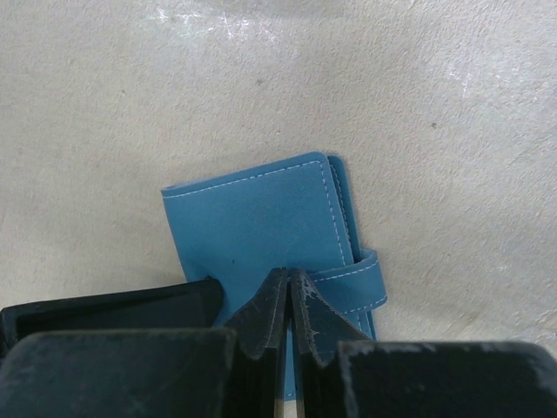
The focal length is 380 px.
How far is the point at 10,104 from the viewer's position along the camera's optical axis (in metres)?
0.181

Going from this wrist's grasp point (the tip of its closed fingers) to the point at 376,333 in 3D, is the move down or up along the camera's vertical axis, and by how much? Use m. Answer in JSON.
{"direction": "down", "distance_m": 0.030}

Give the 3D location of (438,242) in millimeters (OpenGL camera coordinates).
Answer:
(65, -14, -152)

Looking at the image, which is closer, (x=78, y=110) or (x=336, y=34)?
(x=336, y=34)

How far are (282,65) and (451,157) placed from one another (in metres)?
0.073

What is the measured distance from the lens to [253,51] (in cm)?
14.6

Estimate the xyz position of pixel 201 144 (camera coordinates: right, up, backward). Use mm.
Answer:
(-33, 28, -164)

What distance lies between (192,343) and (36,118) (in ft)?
0.619

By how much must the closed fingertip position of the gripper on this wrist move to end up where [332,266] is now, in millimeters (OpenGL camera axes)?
(17, 5, -6)

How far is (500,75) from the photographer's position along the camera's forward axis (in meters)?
0.128

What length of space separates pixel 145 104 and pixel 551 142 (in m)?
0.159

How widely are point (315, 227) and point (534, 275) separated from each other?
0.297 feet

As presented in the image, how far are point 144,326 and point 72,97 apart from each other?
10.7cm

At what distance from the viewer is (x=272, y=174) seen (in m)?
0.150

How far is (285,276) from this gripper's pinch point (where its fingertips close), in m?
0.019

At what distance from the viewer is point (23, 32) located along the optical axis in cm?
16.8

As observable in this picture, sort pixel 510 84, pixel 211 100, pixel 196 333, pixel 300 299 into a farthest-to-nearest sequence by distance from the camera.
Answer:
pixel 211 100
pixel 510 84
pixel 300 299
pixel 196 333

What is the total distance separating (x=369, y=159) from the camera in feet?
0.486

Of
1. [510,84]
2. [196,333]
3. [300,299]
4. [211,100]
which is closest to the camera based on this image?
[196,333]

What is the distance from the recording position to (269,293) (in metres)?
0.111

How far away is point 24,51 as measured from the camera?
17.0cm

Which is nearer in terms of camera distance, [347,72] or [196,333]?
[196,333]

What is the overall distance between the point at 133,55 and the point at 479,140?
14.1 cm

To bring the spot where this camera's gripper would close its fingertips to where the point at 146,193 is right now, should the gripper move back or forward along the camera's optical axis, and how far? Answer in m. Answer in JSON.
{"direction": "forward", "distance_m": 0.031}

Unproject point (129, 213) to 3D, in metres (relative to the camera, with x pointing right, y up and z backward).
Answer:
(-0.072, -0.002, -0.185)

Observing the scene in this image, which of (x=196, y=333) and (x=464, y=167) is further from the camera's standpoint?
(x=464, y=167)

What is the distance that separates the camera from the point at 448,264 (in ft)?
0.503
